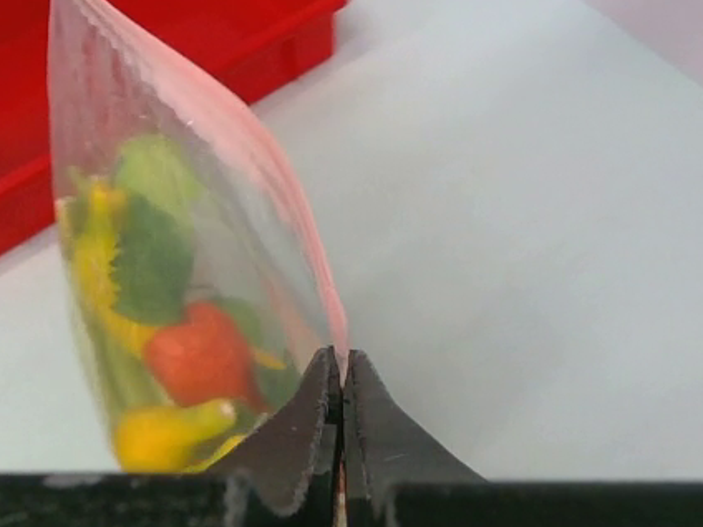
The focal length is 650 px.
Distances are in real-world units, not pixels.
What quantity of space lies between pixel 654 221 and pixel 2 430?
1.747ft

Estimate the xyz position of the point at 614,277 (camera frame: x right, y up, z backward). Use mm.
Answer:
(206, -11, -509)

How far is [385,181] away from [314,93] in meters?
0.13

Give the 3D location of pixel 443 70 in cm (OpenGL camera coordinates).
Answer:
(9.0, 19.0, -64.7)

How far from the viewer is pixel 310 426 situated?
9.9 cm

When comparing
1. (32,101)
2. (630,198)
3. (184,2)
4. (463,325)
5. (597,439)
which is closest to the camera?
(597,439)

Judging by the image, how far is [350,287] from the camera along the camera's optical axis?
51.4 cm

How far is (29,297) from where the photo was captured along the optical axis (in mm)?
520

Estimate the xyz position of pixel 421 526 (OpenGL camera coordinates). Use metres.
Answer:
(0.004, -0.014, -0.033)

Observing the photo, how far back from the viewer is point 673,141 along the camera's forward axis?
0.58m

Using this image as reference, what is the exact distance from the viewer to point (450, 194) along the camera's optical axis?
1.842ft

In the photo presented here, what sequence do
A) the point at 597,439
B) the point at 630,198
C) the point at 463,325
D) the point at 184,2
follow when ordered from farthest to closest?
the point at 184,2, the point at 630,198, the point at 463,325, the point at 597,439

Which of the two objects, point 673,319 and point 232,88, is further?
point 232,88

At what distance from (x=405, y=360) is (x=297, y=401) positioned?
1.220 feet

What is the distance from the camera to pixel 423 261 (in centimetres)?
52.5

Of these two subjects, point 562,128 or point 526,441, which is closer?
point 526,441

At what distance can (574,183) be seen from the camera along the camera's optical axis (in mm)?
563

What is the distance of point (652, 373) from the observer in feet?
1.52

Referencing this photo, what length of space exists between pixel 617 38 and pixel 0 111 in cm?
61.8

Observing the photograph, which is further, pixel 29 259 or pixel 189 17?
pixel 189 17

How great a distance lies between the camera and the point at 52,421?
1.515 ft

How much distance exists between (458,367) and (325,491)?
0.41 metres

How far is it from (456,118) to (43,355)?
410 mm
